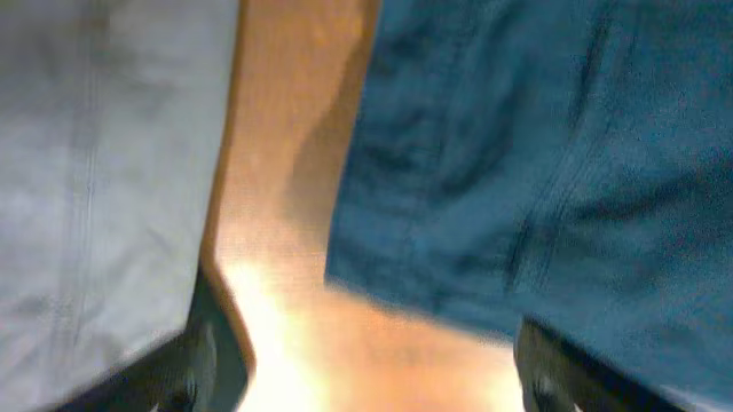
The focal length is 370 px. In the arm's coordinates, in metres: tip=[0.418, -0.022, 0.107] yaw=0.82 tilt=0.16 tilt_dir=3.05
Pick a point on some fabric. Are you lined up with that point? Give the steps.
Fabric: at (535, 200)
Spot straight below the gripper: (386, 205)
Offset right in the picture ~ 0.076 m
Offset up in the picture ~ 0.005 m
Picture right, in the arm's axes = (cos(yaw), sin(yaw)) = (cos(0.82), sin(0.82)) = (0.682, 0.731)
Picture up, in the arm's axes = (-sin(yaw), cos(yaw)) = (-0.731, 0.682)
Move = offset right * picture right + offset up * picture up = 0.076 * (0.682, 0.731) + 0.005 * (-0.731, 0.682) = (0.048, 0.059) m
Target = tip + move = (0.418, -0.022) + (0.048, 0.059) = (0.466, 0.037) m
Distance to move = sqrt(0.048**2 + 0.059**2) = 0.076 m
Lined up (within 0.02 m)? 0.076 >= 0.02, so no
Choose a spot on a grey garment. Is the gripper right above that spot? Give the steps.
Grey garment: at (116, 66)
Spot straight below the gripper: (386, 205)
Offset right in the picture ~ -0.121 m
Offset up in the picture ~ 0.067 m
Picture right, in the arm's axes = (cos(yaw), sin(yaw)) = (cos(0.82), sin(0.82)) = (0.682, 0.731)
Picture up, in the arm's axes = (-sin(yaw), cos(yaw)) = (-0.731, 0.682)
Move = offset right * picture right + offset up * picture up = -0.121 * (0.682, 0.731) + 0.067 * (-0.731, 0.682) = (-0.131, -0.043) m
Target = tip + move = (0.418, -0.022) + (-0.131, -0.043) = (0.287, -0.065) m
Distance to move = sqrt((-0.131)**2 + (-0.043)**2) = 0.138 m
Lined up (within 0.02 m)? 0.138 >= 0.02, so no
